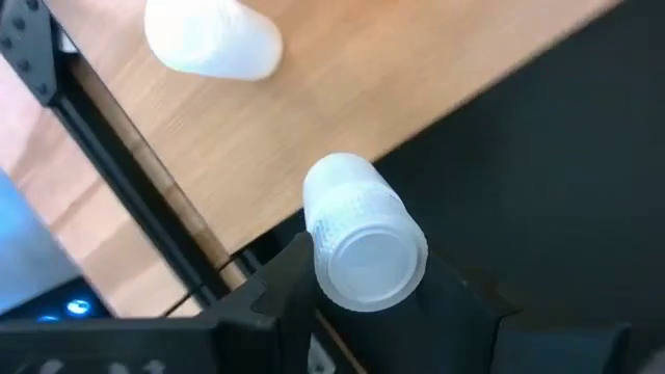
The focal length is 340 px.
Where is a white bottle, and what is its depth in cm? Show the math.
Position in the image: (358, 244)
Endpoints: (313, 241), (413, 220)
Apparent span = √((413 - 313)² + (241 - 220)²) = 102 px
Real span ≈ 2.8 cm
Depth = focal length × real span / apparent span = 340 × 2.8 / 102 = 9.3 cm
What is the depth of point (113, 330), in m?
0.035
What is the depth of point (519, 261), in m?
0.219
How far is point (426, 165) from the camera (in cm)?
21.7
